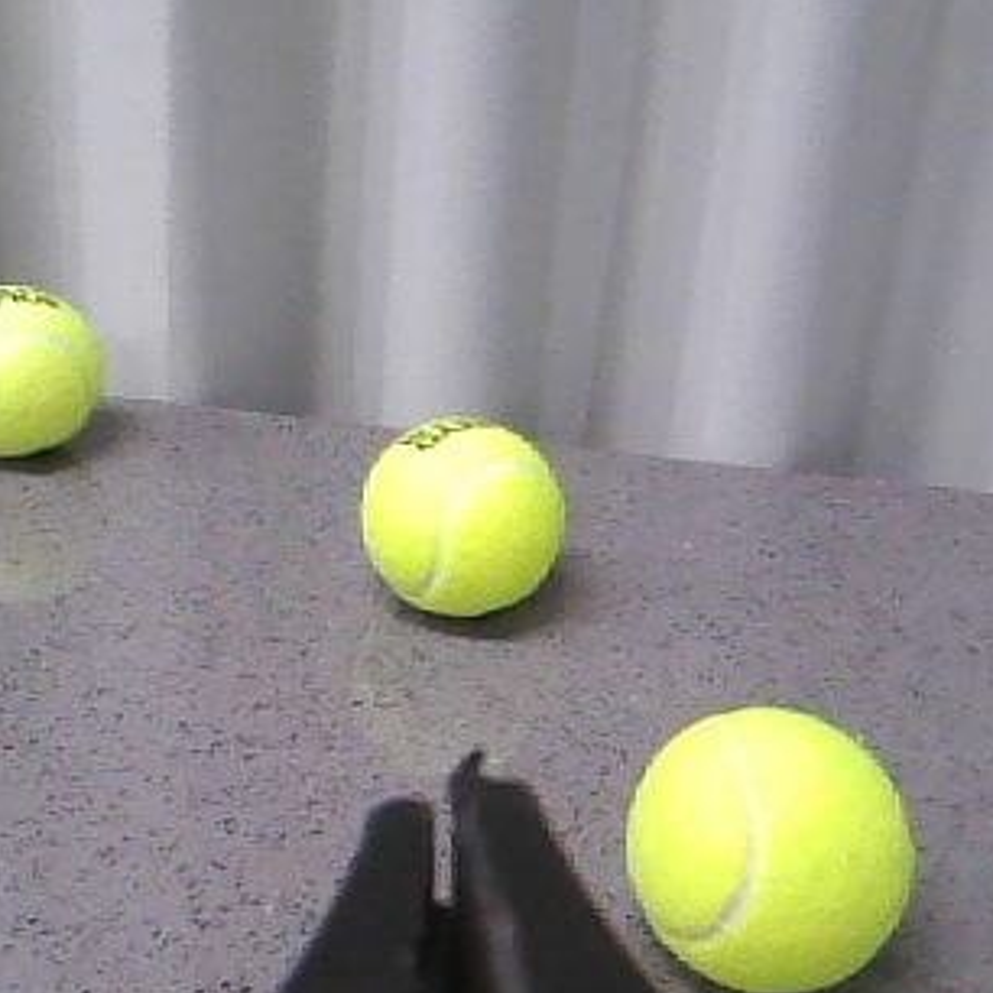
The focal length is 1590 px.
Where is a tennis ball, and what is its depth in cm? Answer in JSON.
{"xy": [770, 832], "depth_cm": 35.6}
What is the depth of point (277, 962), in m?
0.382
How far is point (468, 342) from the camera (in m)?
0.667
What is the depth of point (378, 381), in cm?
69.8
